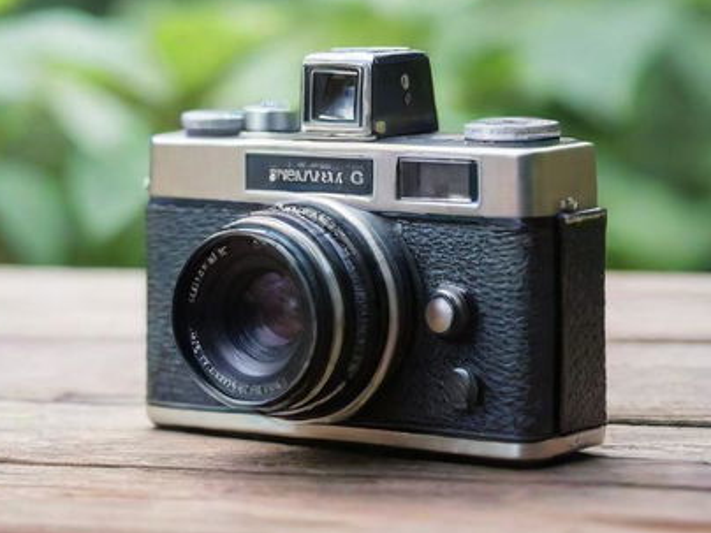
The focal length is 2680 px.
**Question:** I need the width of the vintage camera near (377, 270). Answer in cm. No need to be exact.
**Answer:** Approximately 12 cm.

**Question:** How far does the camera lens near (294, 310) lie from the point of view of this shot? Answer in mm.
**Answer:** Looks like 721 mm.

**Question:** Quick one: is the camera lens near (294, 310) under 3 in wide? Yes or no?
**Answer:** Yes.

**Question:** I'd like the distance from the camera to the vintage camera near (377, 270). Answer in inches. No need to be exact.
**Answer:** About 28 in from the camera.

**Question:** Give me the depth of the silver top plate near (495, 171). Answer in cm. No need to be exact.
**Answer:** The depth is 70 cm.

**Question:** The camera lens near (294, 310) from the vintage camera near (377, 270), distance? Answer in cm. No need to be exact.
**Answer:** Close to 3 cm.

